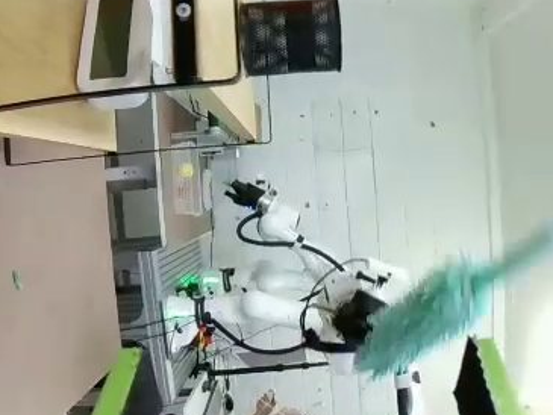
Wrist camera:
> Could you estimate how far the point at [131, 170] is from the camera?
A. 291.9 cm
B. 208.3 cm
B. 208.3 cm
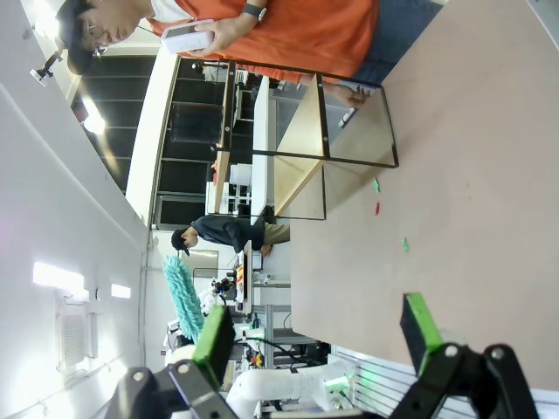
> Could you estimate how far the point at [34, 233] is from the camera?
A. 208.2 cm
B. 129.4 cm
A. 208.2 cm
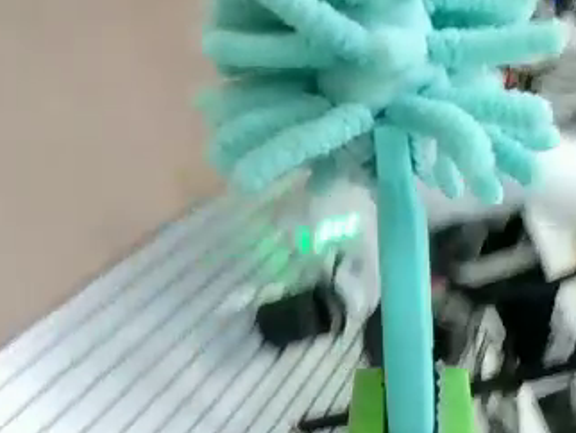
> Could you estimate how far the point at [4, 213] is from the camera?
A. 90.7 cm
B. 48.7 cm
B. 48.7 cm
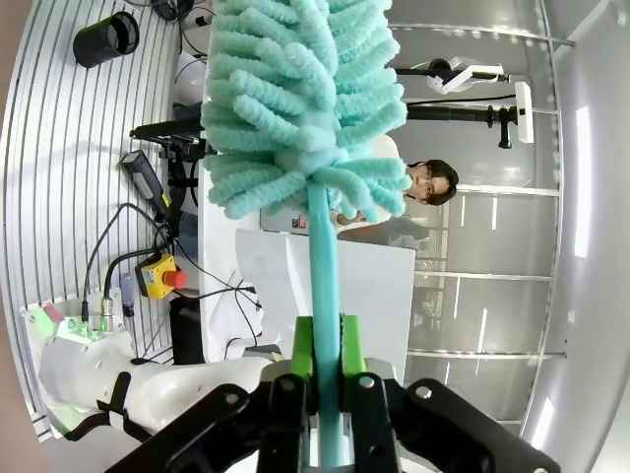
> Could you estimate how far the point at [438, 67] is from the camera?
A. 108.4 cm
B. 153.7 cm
A. 108.4 cm
